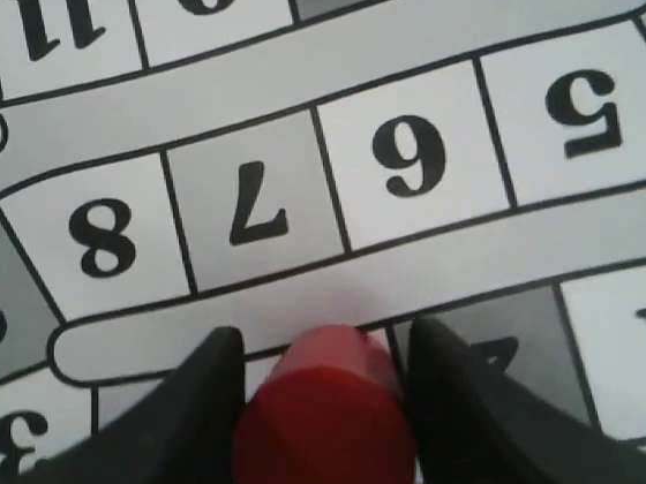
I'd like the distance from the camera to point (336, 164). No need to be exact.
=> Point (336, 164) sits about 16 cm away.
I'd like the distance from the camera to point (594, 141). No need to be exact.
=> Point (594, 141) sits about 16 cm away.
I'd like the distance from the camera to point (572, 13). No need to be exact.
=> Point (572, 13) sits about 16 cm away.
